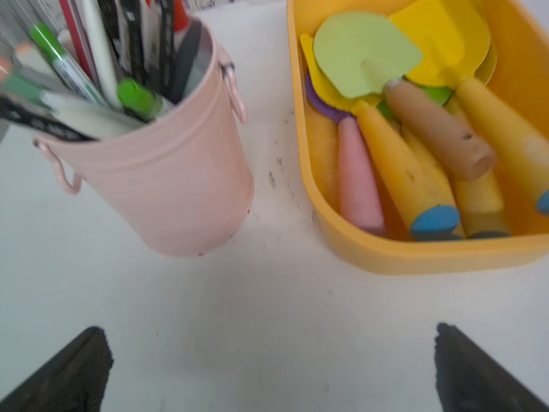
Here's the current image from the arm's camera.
1. To reach the pink pen cup @ (171, 173) starting at the pink handle @ (71, 188), which would be the wrong way to move in the image, right or left?
left
2. Would shifting the pink pen cup @ (171, 173) to the right, in the camera's view, reduce its clearance from the pink handle @ (71, 188)?
no
